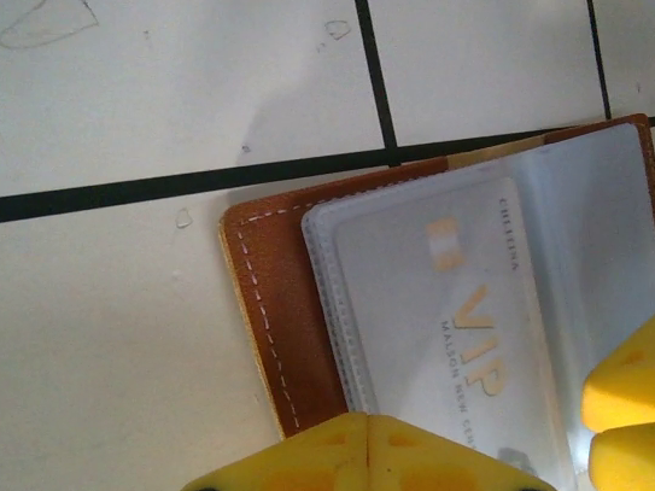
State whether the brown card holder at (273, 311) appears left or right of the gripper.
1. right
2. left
2

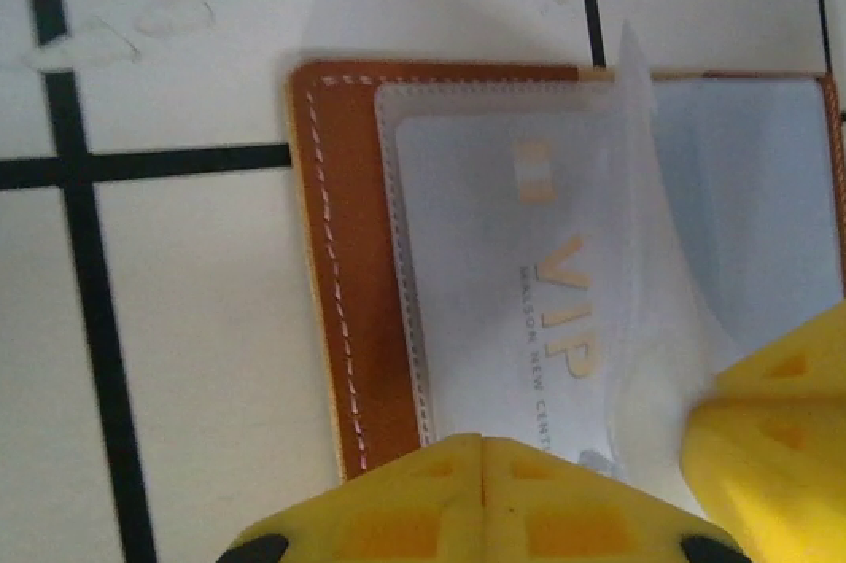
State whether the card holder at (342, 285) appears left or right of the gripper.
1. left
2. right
1

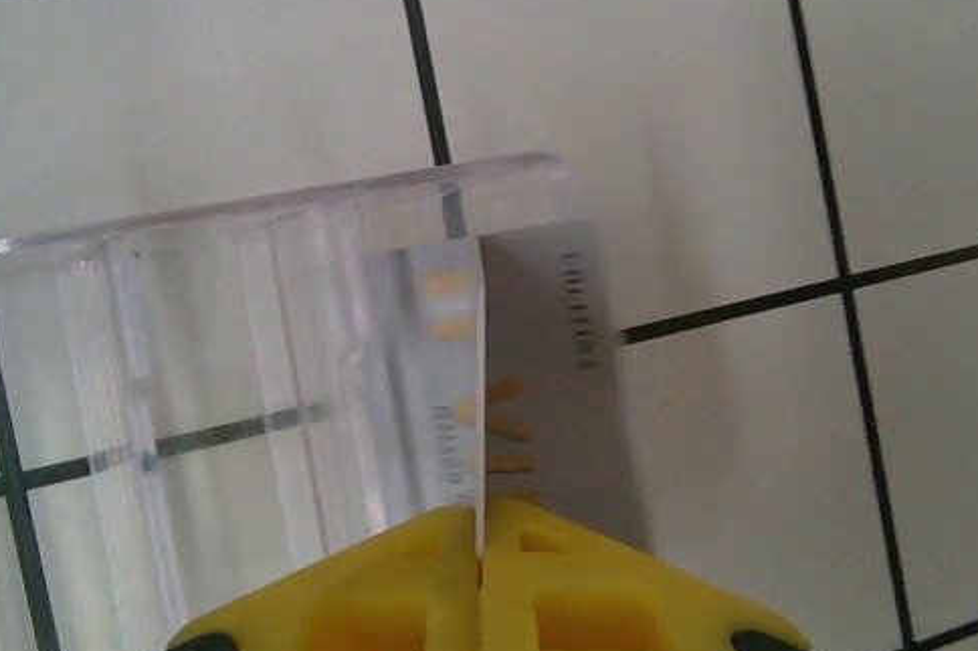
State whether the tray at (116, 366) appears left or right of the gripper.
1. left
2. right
1

